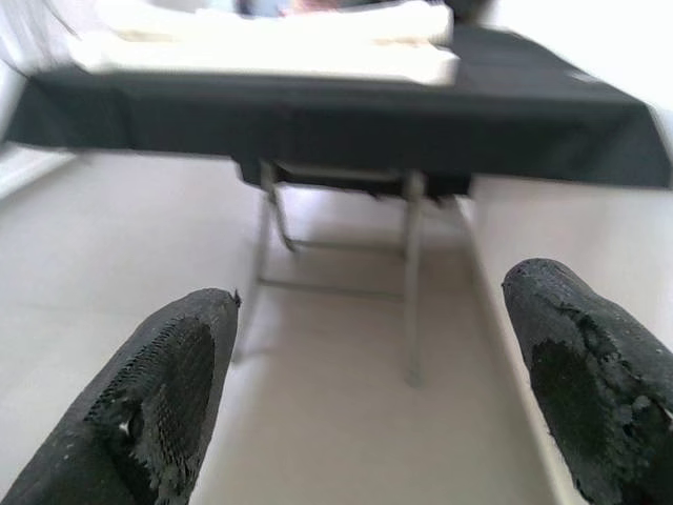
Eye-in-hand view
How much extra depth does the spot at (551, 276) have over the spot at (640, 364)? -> 2.5 cm.
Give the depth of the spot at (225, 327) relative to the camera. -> 9.0 cm.
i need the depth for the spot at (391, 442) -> 83.4 cm.
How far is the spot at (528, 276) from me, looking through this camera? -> 8.8 cm.
